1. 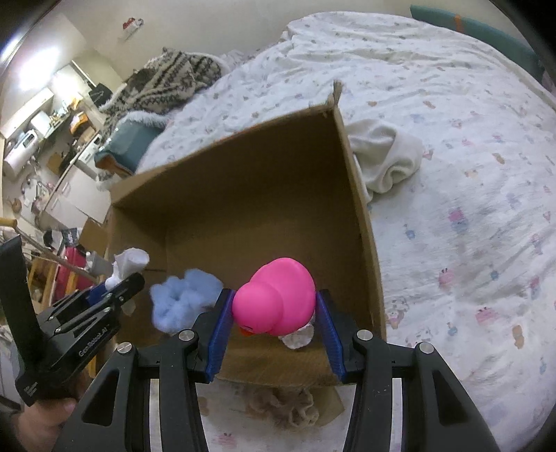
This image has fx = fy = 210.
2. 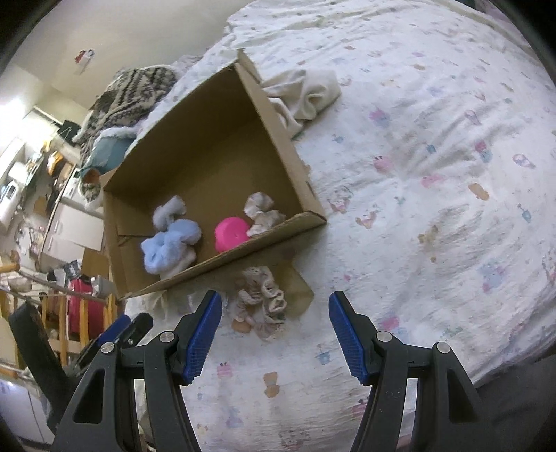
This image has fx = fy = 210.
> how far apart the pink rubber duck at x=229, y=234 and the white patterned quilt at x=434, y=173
Roughly 23.6 cm.
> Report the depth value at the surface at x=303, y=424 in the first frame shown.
Roughly 12.6 cm.
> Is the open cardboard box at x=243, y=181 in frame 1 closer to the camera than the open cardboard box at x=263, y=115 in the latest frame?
No.
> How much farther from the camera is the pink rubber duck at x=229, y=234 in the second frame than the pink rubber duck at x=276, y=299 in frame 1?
13.7 cm.
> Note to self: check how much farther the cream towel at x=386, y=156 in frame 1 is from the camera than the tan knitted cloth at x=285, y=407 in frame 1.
Roughly 5.1 cm.
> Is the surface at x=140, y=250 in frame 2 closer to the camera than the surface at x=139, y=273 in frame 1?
No.
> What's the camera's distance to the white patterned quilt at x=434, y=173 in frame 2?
Roughly 17.0 cm.
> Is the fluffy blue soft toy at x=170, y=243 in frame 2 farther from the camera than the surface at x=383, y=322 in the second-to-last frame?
Yes.
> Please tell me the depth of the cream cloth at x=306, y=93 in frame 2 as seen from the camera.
Roughly 23.5 cm.
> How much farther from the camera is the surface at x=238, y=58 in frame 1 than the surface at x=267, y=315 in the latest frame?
63.2 cm.
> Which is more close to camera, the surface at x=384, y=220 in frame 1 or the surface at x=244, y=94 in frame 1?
The surface at x=384, y=220 in frame 1.
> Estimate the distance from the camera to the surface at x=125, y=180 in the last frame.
Roughly 26.9 cm.
